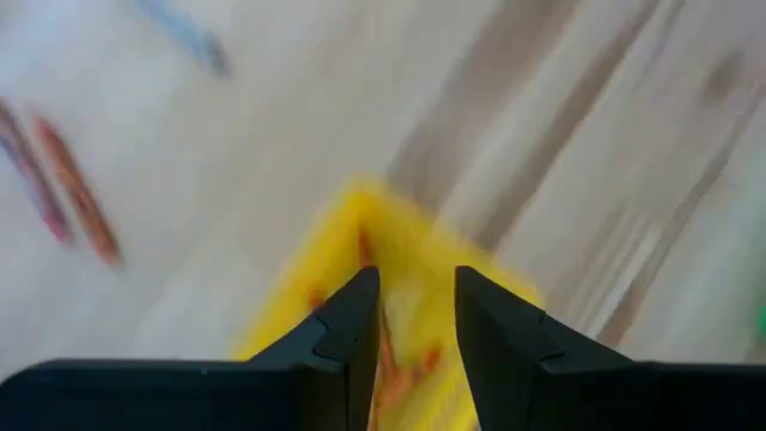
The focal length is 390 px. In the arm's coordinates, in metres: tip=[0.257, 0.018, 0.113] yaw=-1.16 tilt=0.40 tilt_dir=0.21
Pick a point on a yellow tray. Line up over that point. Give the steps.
Yellow tray: pixel (376, 226)
Going straight down, the gripper lands at: (384, 259)
Offset right in the image ~ -0.006 m
Offset up in the image ~ 0.019 m
Image right, in the arm's axes = (cos(yaw), sin(yaw)) = (cos(-1.16), sin(-1.16)) = (0.399, -0.917)
Image up, in the arm's axes = (-sin(yaw), cos(yaw)) = (0.917, 0.399)
Move = offset right * image right + offset up * image up = -0.006 * (0.399, -0.917) + 0.019 * (0.917, 0.399) = (0.015, 0.013) m
Goal = tip + move = (0.257, 0.018) + (0.015, 0.013) = (0.272, 0.031) m
Distance to move = sqrt(0.015**2 + 0.013**2) = 0.01985 m
Lined up to begin with (within 0.02 m)? 0.01985 < 0.02, so yes
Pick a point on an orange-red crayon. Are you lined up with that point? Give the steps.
Orange-red crayon: pixel (70, 178)
Going straight down, the gripper lands at: (384, 259)
Offset right in the image ~ -0.183 m
Offset up in the image ~ 0.047 m
Image right, in the arm's axes = (cos(yaw), sin(yaw)) = (cos(-1.16), sin(-1.16)) = (0.399, -0.917)
Image up, in the arm's axes = (-sin(yaw), cos(yaw)) = (0.917, 0.399)
Move = offset right * image right + offset up * image up = -0.183 * (0.399, -0.917) + 0.047 * (0.917, 0.399) = (-0.030, 0.187) m
Goal = tip + move = (0.257, 0.018) + (-0.030, 0.187) = (0.227, 0.205) m
Distance to move = sqrt((-0.030)**2 + 0.187**2) = 0.189 m
Lined up (within 0.02 m)? 0.189 >= 0.02, so no
